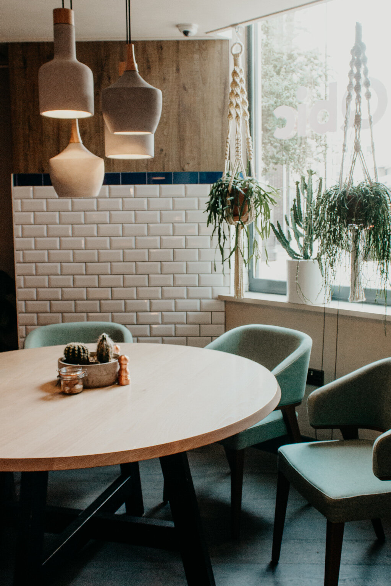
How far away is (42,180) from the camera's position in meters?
3.52

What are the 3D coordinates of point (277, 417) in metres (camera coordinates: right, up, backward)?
(0.38, -0.57, -2.45)

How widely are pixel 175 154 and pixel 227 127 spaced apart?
1.23 feet

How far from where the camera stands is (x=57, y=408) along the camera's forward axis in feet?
5.74

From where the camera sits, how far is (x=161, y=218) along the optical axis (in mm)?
3454

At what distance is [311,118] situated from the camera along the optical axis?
3159 millimetres

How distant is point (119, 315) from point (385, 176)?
1.86 m

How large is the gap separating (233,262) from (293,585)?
1.95 metres

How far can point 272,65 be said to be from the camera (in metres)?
3.34

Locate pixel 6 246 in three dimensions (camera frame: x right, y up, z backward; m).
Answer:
(-1.38, 0.34, -3.97)

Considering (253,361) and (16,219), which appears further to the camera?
(16,219)

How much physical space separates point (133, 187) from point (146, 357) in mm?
1442

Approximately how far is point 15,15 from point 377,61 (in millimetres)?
2017

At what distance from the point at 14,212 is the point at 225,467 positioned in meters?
2.10

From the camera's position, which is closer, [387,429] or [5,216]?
[387,429]

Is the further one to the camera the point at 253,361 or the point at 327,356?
the point at 327,356

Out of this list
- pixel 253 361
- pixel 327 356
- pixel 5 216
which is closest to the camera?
pixel 253 361

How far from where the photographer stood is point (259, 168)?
3495 mm

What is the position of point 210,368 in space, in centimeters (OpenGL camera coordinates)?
(6, -31, -220)

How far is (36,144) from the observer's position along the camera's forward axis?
137 inches

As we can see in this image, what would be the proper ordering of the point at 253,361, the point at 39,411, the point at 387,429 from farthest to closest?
the point at 253,361 > the point at 387,429 > the point at 39,411

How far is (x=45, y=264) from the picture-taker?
357cm

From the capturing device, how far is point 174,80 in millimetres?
3339
